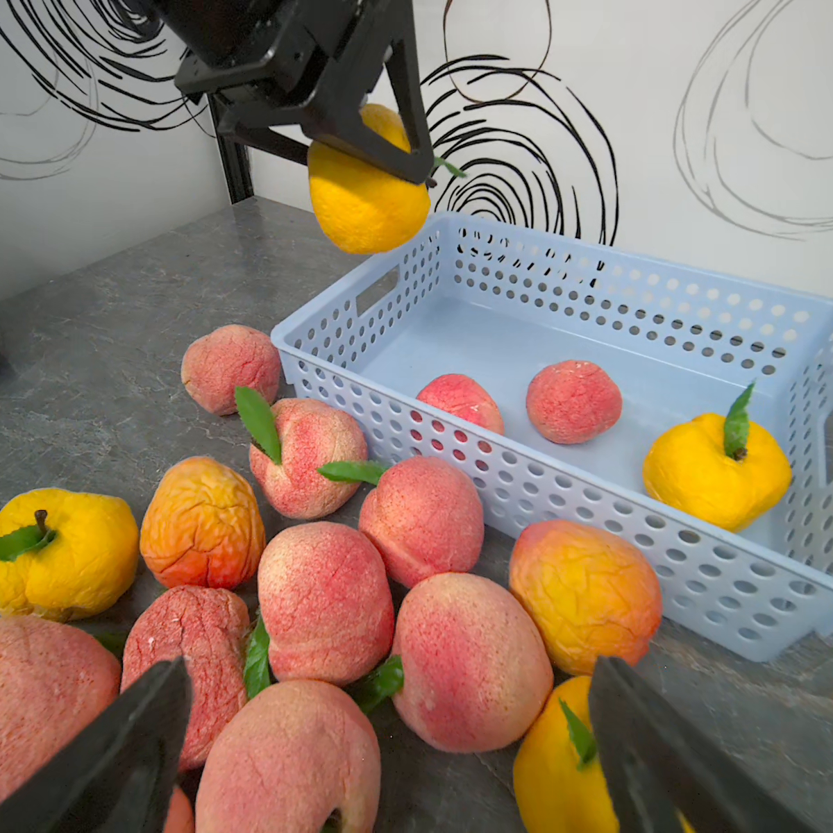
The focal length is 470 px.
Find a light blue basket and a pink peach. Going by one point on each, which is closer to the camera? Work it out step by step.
Light blue basket: at (489, 302), depth ≈ 48.2 cm
Pink peach: at (470, 698), depth ≈ 17.8 cm
Depths: 17.8 < 48.2
Answer: pink peach
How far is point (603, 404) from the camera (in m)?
0.312
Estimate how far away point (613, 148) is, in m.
0.474
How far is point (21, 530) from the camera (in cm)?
22.8
